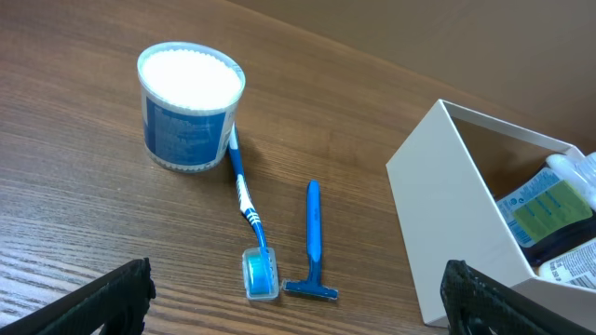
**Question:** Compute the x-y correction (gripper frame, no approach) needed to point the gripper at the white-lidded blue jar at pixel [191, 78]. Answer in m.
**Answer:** 0.083 m left and 0.032 m up

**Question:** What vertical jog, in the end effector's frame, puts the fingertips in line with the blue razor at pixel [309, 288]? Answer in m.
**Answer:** 0.110 m down

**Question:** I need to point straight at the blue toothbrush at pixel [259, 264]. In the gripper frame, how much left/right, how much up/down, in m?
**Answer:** 0.029 m left and 0.093 m down

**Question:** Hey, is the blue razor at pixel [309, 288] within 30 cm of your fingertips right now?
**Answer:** yep

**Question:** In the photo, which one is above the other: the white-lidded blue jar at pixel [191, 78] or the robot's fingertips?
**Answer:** the white-lidded blue jar at pixel [191, 78]

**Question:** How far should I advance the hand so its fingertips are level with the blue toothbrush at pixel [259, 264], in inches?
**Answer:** 4.0 in

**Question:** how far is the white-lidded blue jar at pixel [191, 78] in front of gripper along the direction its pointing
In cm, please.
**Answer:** 16.8 cm

